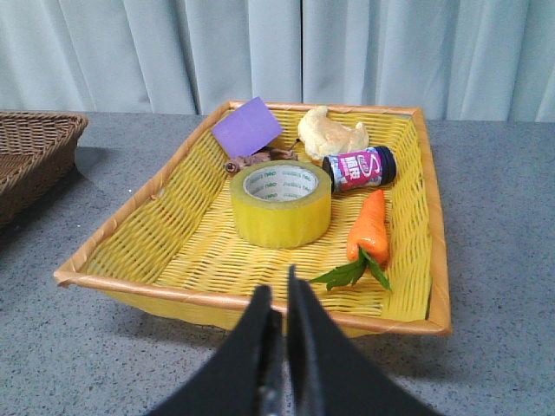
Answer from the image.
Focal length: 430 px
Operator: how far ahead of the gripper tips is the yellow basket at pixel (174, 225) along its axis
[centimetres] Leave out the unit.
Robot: 32.3
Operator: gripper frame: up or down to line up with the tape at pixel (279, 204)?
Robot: down
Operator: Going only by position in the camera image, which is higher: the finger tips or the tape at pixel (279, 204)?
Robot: the tape at pixel (279, 204)
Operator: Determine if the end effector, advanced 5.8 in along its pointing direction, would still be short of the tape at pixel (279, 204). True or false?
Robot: true
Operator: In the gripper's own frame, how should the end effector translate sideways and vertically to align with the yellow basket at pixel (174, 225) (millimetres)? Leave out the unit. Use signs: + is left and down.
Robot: 113, 119
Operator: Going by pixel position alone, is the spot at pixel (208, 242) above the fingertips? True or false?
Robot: true
